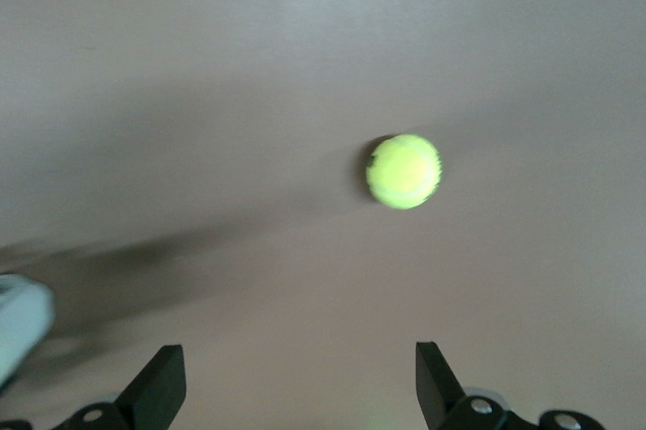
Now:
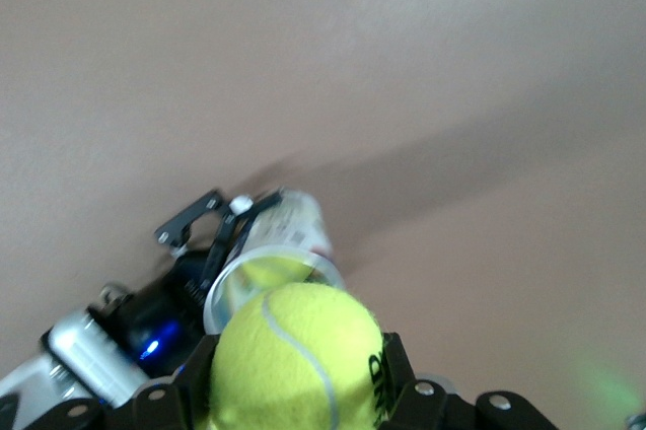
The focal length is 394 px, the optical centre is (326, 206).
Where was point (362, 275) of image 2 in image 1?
[105, 365]
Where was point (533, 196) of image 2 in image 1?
[293, 307]
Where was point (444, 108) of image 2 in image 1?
[196, 218]
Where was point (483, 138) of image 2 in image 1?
[239, 250]
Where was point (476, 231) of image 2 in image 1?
[231, 334]
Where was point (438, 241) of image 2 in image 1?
[190, 340]
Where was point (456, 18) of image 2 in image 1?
[210, 132]
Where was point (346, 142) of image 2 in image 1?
[81, 240]
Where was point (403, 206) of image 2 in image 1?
[149, 305]
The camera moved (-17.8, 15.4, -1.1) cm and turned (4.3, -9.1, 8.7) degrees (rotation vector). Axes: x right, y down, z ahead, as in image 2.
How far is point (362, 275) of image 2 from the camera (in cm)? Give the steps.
Match in image 1: (105, 365)
Lens distortion: small
Corrected for the turn = (105, 365) rotated by (-4.3, 9.1, -8.7) degrees = (202, 415)
Shift in x = 202 - 362 = -160 px
Pixels from centre = 202 - 326 = -124 px
Depth = (focal length * move right - pixels from centre * move ahead) / shift = (394 * (-17.8) - (-124) * (-1.1)) / (-160) = (-7013.2 - 136.4) / (-160) = -7149.6 / (-160) = 44.7 cm
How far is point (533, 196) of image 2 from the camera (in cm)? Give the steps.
Match in image 1: (293, 307)
Lens distortion: small
Corrected for the turn = (293, 307) rotated by (-4.3, 9.1, -8.7) degrees = (374, 339)
Shift in x = 374 - 533 = -159 px
Pixels from centre = 374 - 326 = 48 px
Depth = (focal length * move right - pixels from centre * move ahead) / shift = (394 * (-17.8) - 48 * (-1.1)) / (-159) = (-7013.2 - (-52.8)) / (-159) = -6960.4 / (-159) = 43.8 cm
